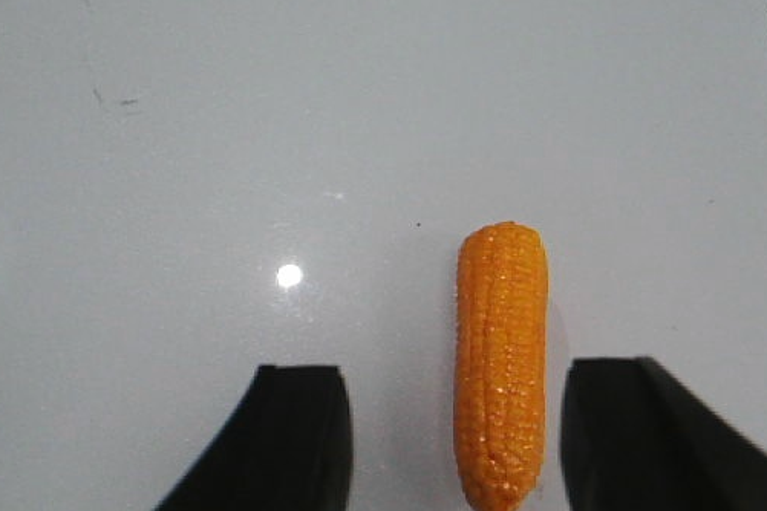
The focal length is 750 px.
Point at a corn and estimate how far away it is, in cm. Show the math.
Pixel: (498, 406)
Endpoints: (456, 373), (544, 374)
Span in the image = sqrt((544 - 456)^2 + (374 - 373)^2) = 88 px
Real span ≈ 3.8 cm
Distance = focal length * real span / span in the image = 750 * 3.8 / 88 = 32.4 cm
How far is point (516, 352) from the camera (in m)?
0.32
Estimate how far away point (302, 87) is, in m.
0.47
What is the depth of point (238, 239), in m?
0.41
